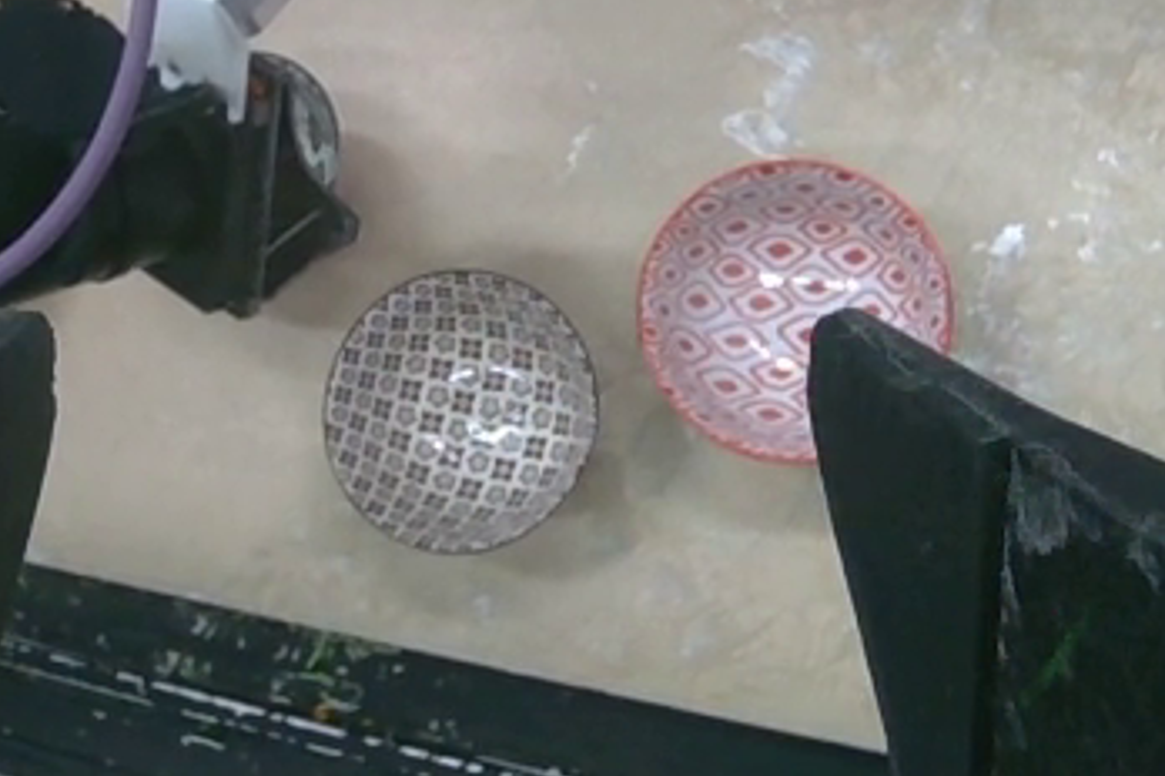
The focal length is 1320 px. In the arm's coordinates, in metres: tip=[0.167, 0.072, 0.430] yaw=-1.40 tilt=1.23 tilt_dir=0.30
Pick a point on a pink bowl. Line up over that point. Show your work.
Pink bowl: pixel (774, 245)
Where the gripper would land: (789, 539)
Error right in the picture ~ 0.005 m
Error up in the picture ~ 0.117 m
Picture right, in the arm's axes = (cos(yaw), sin(yaw)) = (cos(-1.40), sin(-1.40)) = (0.170, -0.985)
Picture up, in the arm's axes = (-sin(yaw), cos(yaw)) = (0.985, 0.170)
Move = error right * picture right + error up * picture up = 0.005 * (0.170, -0.985) + 0.117 * (0.985, 0.170) = (0.116, 0.015) m
New position = tip + move = (0.167, 0.072) + (0.116, 0.015) = (0.283, 0.087) m
Length of the move = sqrt(0.116**2 + 0.015**2) = 0.117 m
Lined up to begin with (within 0.02 m)? 0.117 >= 0.02, so no
